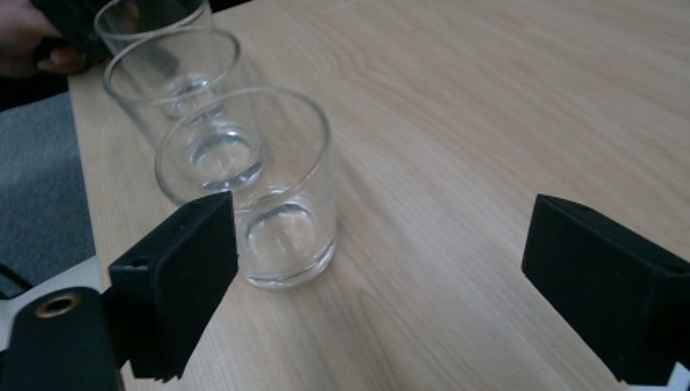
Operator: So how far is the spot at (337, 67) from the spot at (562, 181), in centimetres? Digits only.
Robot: 20.4
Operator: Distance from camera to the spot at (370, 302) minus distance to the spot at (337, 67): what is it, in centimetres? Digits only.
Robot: -13.2
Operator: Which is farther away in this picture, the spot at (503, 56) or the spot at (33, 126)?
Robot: spot at (33, 126)
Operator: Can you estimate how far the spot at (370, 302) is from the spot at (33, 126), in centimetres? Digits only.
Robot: 165.5
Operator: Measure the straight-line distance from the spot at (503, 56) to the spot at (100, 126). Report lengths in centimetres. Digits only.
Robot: 35.3
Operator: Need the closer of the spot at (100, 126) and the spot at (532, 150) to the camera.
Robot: spot at (532, 150)
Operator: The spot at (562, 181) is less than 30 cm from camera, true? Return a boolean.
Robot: True
